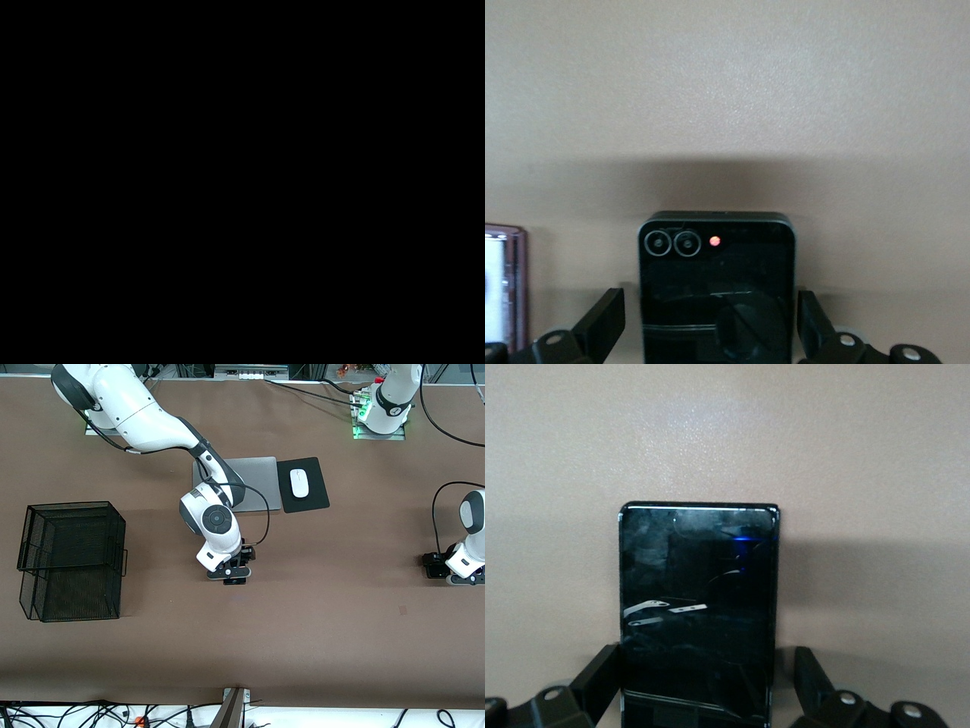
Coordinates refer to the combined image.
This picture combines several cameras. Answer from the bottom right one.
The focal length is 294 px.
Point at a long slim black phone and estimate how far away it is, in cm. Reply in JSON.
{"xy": [698, 584], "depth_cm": 13.0}
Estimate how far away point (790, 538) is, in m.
0.14
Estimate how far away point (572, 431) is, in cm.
13.8
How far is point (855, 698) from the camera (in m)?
0.10
